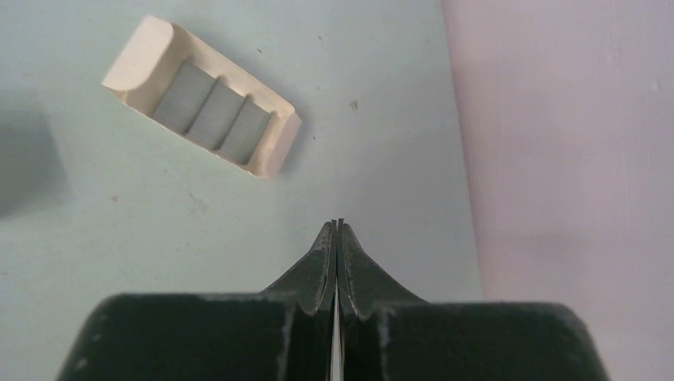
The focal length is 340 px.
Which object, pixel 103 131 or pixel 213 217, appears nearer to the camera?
pixel 103 131

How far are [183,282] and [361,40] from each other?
0.144 metres

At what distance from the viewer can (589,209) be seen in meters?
0.188

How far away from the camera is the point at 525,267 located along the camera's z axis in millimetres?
227

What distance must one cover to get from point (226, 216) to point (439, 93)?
0.504 ft

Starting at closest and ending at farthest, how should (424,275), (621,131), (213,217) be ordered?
(213,217) < (621,131) < (424,275)

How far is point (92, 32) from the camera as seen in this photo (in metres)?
0.113

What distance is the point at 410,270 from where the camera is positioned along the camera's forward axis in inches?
8.25

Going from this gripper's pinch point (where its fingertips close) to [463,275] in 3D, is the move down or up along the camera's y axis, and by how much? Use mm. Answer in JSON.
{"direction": "down", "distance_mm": 44}

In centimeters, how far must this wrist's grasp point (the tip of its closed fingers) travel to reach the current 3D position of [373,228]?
4.6

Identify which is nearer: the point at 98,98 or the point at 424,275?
the point at 98,98

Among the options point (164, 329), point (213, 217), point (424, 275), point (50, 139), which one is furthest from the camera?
point (424, 275)

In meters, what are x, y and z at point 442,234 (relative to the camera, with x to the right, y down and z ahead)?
(0.068, 0.029, 0.227)

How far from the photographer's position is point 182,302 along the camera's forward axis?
0.110 feet

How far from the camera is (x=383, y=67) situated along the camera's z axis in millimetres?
190

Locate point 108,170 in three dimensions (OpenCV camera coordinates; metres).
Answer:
(-0.080, -0.007, 0.117)

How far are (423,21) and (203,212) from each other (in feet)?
0.556

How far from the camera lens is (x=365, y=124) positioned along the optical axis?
184 mm

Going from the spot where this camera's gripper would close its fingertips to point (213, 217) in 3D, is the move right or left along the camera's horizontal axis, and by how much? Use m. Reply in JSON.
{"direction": "left", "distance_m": 0.050}

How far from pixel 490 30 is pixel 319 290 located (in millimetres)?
195

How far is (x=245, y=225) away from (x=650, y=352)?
22.4 cm

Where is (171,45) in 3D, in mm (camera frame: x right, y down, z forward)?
(-56, -48, 112)

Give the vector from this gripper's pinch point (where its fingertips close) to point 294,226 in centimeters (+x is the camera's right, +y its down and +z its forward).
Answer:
(-2.0, 0.0, 1.1)

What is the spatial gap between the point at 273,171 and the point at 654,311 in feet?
0.683

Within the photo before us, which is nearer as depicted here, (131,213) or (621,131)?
(131,213)

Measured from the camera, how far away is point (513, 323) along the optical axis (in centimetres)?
3.2

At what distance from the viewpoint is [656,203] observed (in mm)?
164
